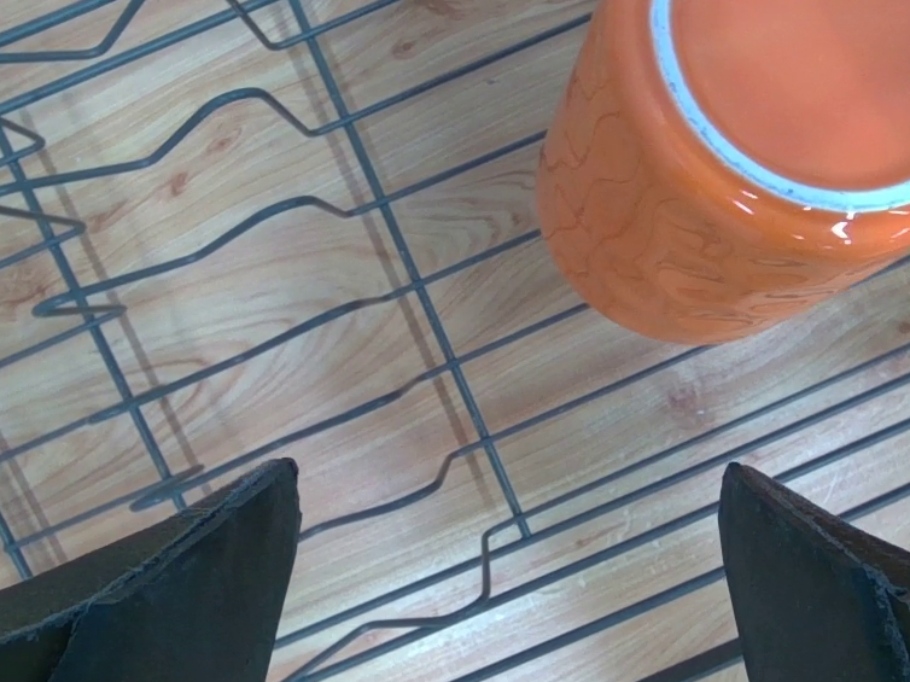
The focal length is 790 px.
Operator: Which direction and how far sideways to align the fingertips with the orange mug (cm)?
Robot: right 4.8 cm
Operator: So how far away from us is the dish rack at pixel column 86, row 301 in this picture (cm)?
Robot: about 29.1 cm
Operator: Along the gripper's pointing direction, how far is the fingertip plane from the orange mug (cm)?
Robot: about 4.2 cm
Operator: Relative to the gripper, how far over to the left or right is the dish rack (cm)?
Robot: left 16.0 cm
